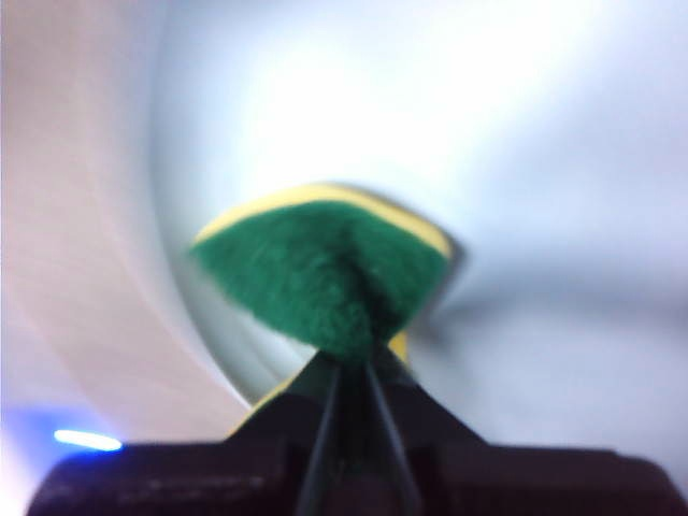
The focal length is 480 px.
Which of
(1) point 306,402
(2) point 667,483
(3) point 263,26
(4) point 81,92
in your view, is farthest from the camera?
(4) point 81,92

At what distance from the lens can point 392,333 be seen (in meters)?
0.166

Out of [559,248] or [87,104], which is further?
[87,104]

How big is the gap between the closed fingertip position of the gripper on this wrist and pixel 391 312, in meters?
0.036

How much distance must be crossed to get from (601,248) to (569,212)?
16mm

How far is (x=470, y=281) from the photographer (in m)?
0.184

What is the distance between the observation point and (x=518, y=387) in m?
0.189

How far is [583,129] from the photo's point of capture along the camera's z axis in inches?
6.09

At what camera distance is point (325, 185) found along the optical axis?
0.587 feet

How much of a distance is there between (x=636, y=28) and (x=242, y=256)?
0.468ft

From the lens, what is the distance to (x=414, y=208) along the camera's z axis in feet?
0.585

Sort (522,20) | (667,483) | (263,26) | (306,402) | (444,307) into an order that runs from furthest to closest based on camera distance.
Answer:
(444,307)
(263,26)
(522,20)
(306,402)
(667,483)

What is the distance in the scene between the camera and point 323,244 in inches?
6.47

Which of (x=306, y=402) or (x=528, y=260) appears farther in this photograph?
(x=528, y=260)

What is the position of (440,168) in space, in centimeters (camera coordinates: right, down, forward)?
(3.1, -3.1, 17.1)

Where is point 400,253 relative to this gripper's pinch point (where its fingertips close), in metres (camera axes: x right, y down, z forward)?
(0.017, -0.027, 0.037)

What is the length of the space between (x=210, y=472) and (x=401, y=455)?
0.110ft

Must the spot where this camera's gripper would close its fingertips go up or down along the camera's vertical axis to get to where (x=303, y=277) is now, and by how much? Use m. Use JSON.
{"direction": "up", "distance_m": 0.019}

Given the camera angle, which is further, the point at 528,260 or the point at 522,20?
the point at 528,260

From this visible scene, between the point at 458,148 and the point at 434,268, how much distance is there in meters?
0.043

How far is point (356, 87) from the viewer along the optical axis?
0.166m

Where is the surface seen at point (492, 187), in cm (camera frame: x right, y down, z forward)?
(4.9, -2.4, 16.8)

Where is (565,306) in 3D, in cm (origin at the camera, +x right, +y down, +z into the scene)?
(7.6, 1.8, 17.4)

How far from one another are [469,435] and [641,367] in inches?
4.73

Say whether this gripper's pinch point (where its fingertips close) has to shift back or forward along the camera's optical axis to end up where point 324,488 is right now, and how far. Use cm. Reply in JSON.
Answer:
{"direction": "back", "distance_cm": 4.4}

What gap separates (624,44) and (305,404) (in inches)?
5.26

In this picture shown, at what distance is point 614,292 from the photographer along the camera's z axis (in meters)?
0.167
